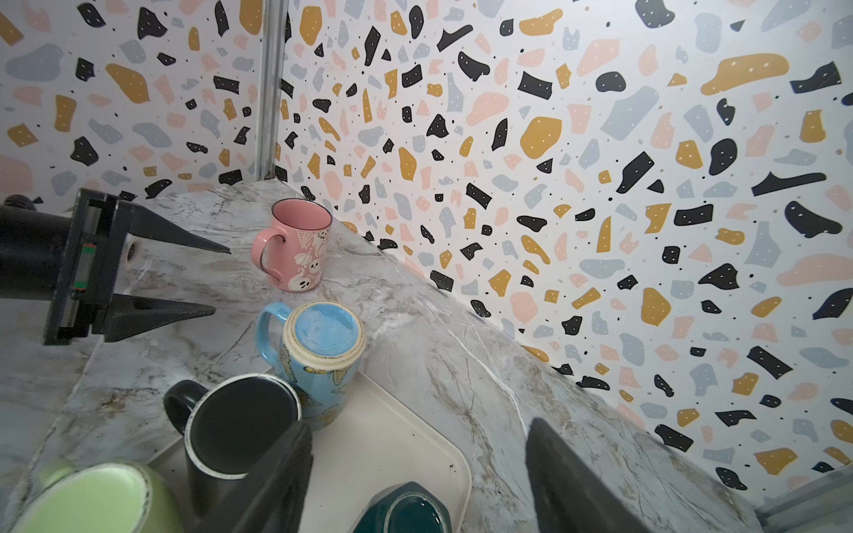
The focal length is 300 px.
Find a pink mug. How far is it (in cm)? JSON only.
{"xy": [300, 213], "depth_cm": 49.0}
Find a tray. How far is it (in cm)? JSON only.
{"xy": [377, 448], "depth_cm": 35.0}
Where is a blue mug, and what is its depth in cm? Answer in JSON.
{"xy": [315, 358], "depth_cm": 27.9}
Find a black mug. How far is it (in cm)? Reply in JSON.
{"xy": [229, 420], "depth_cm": 23.3}
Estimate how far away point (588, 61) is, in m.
0.436
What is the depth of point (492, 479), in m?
0.372
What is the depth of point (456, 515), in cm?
32.5
